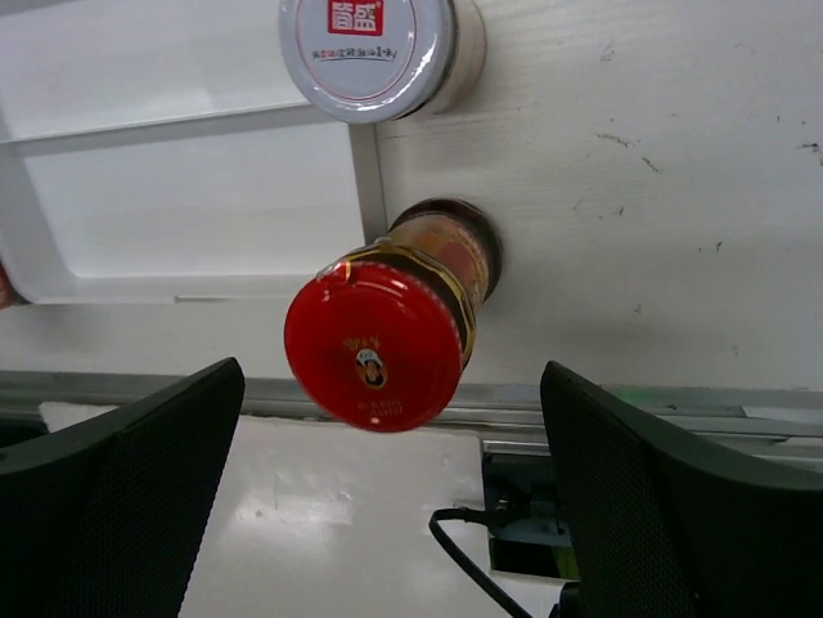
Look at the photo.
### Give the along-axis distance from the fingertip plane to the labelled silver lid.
Roughly 3.9 in.

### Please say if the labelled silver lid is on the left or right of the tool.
I'd say left.

